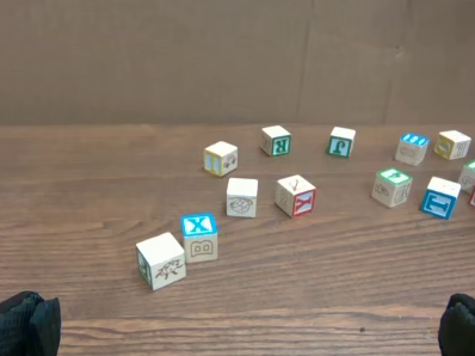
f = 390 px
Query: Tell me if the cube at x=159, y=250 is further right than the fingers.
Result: nope
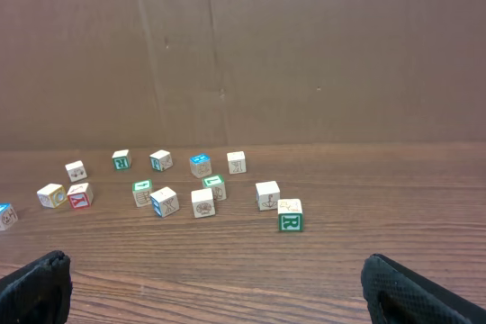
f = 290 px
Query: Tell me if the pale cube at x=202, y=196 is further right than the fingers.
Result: nope
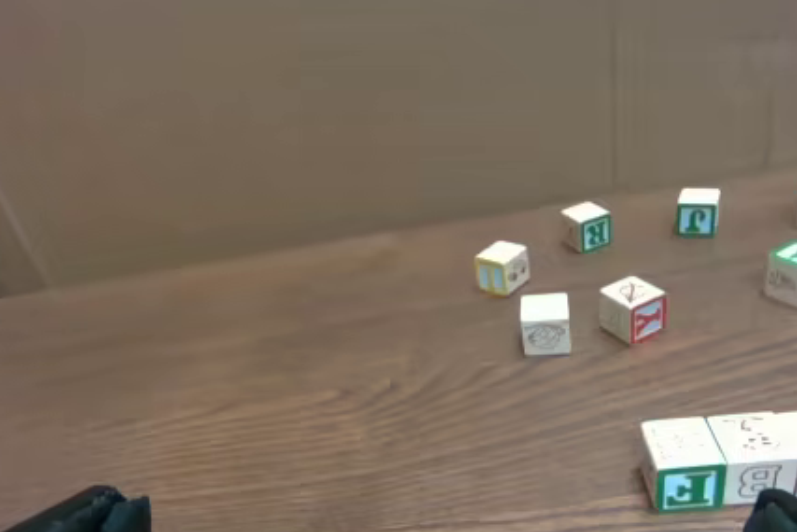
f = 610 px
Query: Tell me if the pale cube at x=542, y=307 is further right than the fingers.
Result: yep
